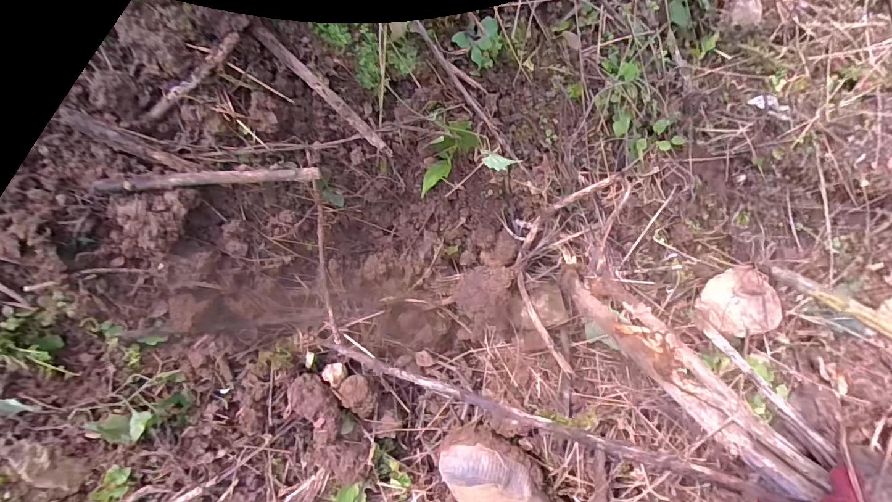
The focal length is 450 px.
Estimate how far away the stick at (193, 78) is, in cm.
35.9
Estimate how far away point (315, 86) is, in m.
0.386
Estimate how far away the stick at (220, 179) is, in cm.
37.3
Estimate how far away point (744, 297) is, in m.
0.532
